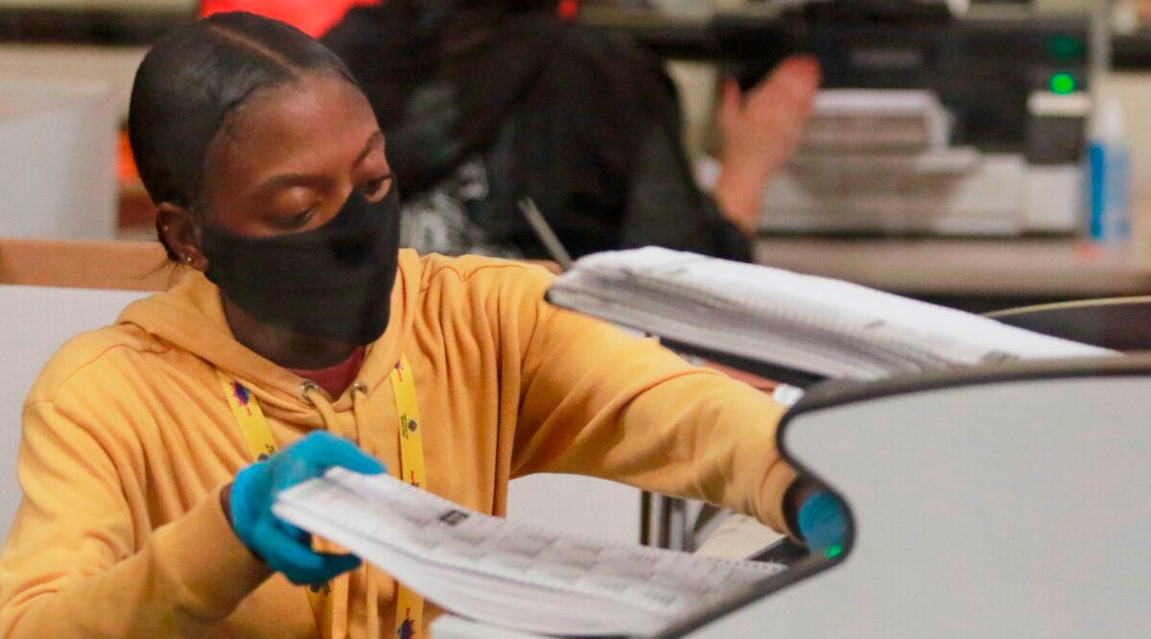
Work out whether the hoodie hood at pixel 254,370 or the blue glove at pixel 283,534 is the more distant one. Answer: hoodie hood
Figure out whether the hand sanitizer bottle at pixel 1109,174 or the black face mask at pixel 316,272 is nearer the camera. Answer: black face mask
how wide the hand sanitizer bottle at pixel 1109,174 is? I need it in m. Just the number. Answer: 0.07
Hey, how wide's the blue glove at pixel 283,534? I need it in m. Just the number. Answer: 0.09
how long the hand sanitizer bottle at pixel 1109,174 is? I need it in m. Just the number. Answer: 0.22
